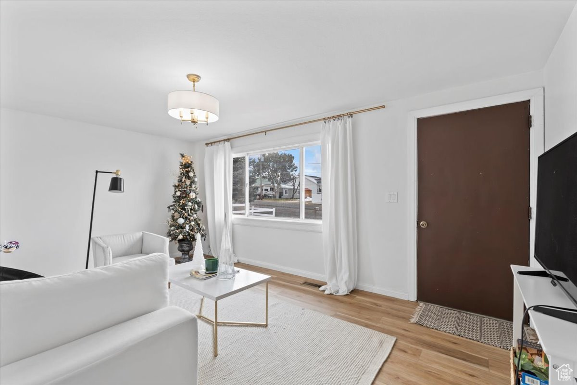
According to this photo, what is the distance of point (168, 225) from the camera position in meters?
4.94

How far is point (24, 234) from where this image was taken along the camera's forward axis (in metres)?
3.55

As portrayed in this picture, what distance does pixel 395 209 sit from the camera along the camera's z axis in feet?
10.4

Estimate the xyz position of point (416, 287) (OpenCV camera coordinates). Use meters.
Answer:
(1.52, 1.12, 3.05)

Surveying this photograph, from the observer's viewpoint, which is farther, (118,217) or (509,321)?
(118,217)

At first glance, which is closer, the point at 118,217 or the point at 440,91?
the point at 440,91

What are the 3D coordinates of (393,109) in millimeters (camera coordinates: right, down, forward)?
(1303, -1028, 3197)

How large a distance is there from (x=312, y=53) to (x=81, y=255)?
14.9ft

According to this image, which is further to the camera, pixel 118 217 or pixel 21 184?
pixel 118 217

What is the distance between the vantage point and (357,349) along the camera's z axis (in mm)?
2170

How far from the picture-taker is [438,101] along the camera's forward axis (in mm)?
2902

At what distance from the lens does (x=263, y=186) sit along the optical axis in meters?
4.68

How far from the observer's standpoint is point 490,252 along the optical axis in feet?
8.66

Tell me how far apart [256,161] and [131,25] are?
3.12m

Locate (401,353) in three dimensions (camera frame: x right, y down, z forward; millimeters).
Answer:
(934, 1326, 2115)

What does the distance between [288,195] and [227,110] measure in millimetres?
1646

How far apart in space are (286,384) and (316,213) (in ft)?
8.08

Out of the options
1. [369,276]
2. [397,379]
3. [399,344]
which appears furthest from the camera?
[369,276]

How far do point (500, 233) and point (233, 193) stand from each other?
4130 millimetres

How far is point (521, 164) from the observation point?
248cm

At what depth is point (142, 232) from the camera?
3957 millimetres

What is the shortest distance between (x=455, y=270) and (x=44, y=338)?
336 cm

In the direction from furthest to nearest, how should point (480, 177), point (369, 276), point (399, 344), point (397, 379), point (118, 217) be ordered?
point (118, 217)
point (369, 276)
point (480, 177)
point (399, 344)
point (397, 379)
